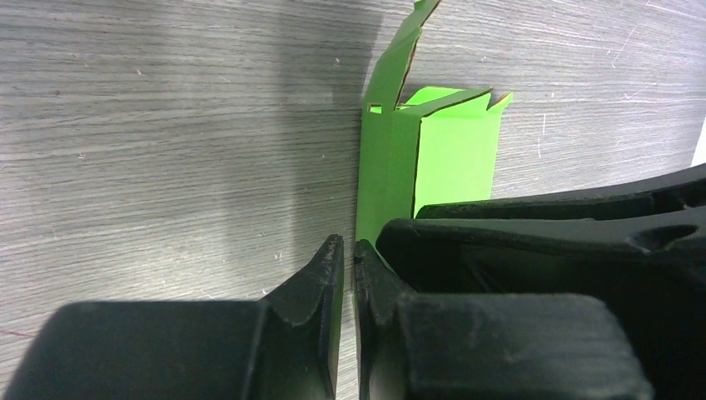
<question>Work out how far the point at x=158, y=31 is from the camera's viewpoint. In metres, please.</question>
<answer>0.151 m</answer>
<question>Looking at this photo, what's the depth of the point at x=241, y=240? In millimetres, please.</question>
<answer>194 mm</answer>
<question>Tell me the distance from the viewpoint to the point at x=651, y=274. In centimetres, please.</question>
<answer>6.3 cm</answer>
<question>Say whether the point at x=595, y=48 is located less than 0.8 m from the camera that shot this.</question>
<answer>yes</answer>
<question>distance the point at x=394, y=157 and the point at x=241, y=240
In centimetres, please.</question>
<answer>9.2 cm</answer>
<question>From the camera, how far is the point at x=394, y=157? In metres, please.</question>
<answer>0.177 m</answer>
